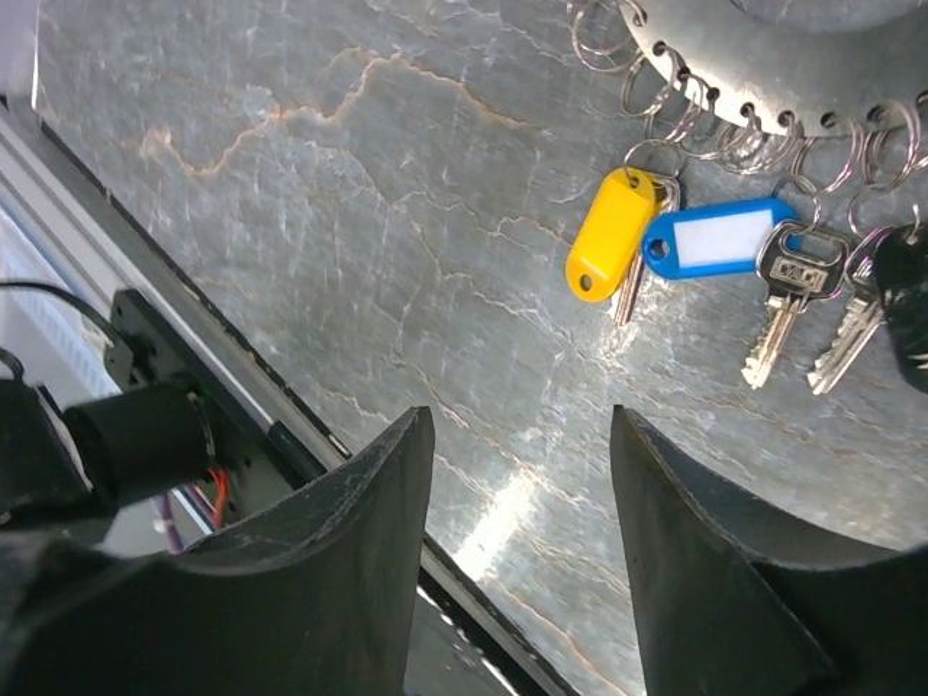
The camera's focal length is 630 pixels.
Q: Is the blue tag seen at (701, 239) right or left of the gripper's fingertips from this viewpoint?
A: right
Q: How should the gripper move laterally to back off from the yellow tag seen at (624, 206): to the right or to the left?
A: left
